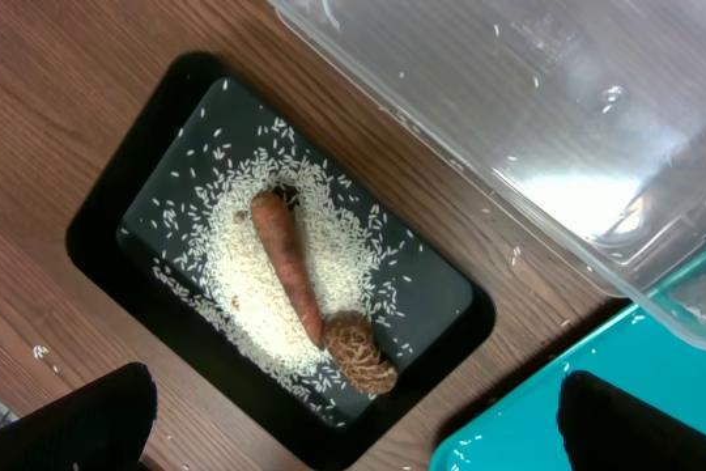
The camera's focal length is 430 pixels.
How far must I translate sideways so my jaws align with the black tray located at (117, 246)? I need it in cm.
left by 19.7
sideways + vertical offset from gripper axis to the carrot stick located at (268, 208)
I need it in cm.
left by 6.2; down by 4.0
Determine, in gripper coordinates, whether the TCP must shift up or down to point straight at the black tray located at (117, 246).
down
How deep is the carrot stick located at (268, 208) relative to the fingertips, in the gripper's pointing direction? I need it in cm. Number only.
20.4
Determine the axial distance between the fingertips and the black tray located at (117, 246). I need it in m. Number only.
0.236
